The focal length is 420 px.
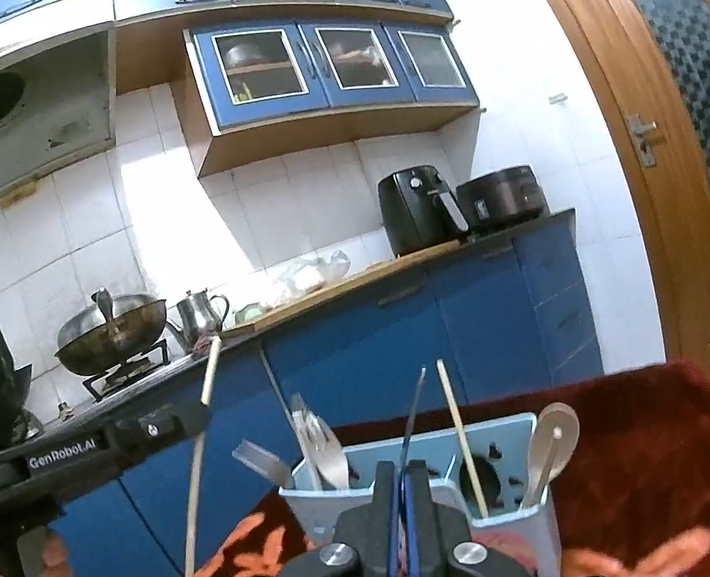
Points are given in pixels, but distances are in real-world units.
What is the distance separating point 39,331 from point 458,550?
134.5 cm

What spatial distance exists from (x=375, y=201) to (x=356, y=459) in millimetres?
1393

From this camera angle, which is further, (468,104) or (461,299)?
(468,104)

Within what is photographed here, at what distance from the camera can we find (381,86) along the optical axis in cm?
131.8

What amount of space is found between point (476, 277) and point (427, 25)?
115.0 cm

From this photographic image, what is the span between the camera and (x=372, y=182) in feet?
5.33

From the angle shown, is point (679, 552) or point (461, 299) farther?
point (461, 299)

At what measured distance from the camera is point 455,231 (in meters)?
1.29

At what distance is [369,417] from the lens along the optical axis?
3.014 ft

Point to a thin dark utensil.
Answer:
(413, 411)

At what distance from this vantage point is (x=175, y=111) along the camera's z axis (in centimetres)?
128.5

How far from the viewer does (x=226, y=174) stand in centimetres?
134.8

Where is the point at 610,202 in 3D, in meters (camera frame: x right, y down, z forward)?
(0.894, -0.349, 1.275)

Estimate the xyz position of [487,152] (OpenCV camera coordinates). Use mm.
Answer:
(540, -598, 1651)

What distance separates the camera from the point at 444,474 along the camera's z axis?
0.920 ft

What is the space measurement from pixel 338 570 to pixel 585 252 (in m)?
1.62

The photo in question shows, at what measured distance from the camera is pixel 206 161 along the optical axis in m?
1.19

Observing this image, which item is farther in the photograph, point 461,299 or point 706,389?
point 461,299
